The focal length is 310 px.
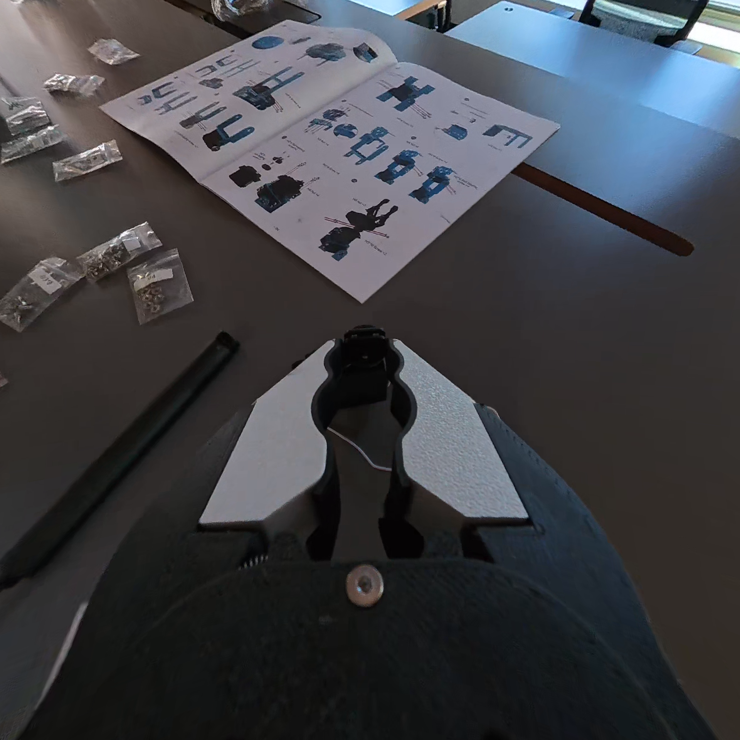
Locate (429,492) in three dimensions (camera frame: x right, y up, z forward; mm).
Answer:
(13, -27, 69)

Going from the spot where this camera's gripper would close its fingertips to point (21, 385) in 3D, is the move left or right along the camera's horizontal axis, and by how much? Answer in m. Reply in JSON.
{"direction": "left", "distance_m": 0.227}

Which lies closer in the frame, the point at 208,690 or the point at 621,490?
the point at 208,690

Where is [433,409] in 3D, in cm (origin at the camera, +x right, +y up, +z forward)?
(1.9, -1.2, 9.3)

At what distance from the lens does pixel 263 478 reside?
7.2cm

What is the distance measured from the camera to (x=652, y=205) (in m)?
0.255

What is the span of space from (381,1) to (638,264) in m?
1.969

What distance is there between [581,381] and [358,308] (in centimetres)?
15.1

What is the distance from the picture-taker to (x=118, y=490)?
17.3 centimetres

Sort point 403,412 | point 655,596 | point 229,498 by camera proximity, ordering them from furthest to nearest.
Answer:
point 655,596 → point 403,412 → point 229,498

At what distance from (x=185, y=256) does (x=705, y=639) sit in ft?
1.245

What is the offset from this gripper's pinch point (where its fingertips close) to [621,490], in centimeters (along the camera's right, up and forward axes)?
(13.5, -7.7, 1.2)

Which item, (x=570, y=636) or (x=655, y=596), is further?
(x=655, y=596)

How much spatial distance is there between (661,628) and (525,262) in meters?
0.220

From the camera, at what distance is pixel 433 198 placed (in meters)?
0.267

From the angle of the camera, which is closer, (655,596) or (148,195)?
(655,596)

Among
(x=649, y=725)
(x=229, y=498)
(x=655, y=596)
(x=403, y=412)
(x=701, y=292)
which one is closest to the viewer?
(x=649, y=725)

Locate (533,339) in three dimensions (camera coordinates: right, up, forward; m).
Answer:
(0.109, 0.020, 0.206)

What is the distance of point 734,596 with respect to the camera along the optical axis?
0.144m

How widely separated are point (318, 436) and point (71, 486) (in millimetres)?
167

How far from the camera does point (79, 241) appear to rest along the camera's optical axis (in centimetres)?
26.0

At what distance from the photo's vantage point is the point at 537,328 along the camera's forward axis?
0.209 meters

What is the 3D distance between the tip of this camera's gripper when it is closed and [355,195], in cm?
18.4

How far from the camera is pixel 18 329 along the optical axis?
0.223 meters

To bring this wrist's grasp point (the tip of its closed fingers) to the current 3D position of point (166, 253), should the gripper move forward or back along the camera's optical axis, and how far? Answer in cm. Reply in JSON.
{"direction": "forward", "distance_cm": 9.7}

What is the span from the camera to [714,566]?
0.149 metres

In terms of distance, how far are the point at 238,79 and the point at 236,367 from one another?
36.3 cm
